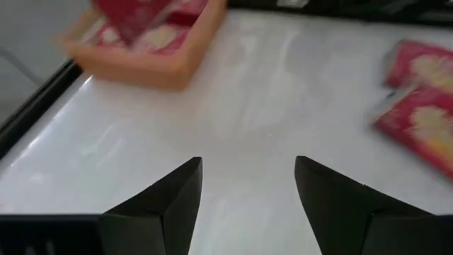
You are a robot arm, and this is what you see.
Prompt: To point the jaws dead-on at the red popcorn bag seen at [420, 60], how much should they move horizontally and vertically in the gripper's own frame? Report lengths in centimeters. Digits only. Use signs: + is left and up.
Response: [-25.7, 3.8]

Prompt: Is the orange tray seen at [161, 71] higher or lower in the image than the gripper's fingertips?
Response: higher

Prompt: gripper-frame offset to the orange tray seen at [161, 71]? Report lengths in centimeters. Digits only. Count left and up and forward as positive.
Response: [9.8, 2.5, 20.8]

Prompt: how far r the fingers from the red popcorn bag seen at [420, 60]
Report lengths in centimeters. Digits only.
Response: 34.9

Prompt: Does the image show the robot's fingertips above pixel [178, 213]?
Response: yes

